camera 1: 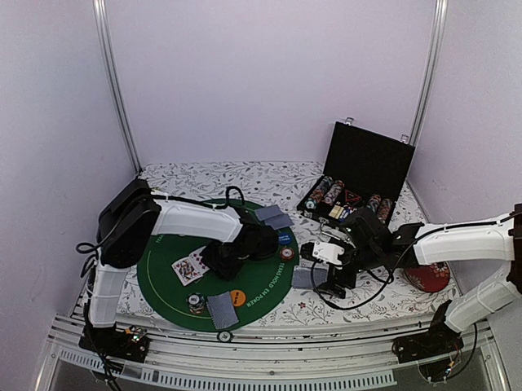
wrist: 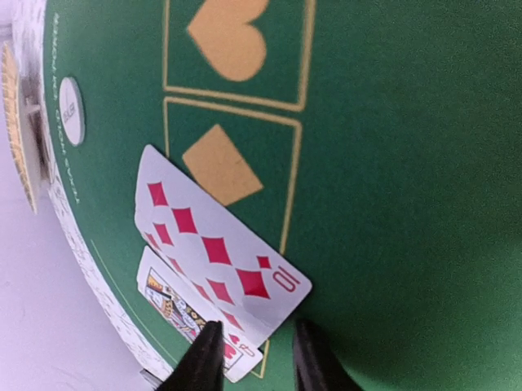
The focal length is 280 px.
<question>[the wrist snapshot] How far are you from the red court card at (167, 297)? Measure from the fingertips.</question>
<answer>3.0 in</answer>
